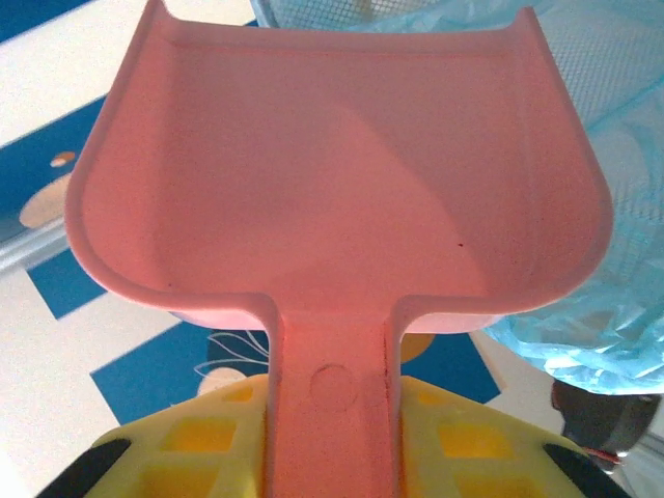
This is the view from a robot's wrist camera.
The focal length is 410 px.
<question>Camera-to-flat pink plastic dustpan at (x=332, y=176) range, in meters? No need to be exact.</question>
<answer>0.14 m</answer>
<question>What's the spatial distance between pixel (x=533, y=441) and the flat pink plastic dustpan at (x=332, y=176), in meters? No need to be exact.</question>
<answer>0.10 m</answer>
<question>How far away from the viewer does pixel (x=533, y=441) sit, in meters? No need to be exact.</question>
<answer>0.07 m</answer>
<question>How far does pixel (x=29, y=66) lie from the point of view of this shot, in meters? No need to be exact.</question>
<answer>0.34 m</answer>
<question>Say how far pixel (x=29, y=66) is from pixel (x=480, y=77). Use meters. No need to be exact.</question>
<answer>0.37 m</answer>
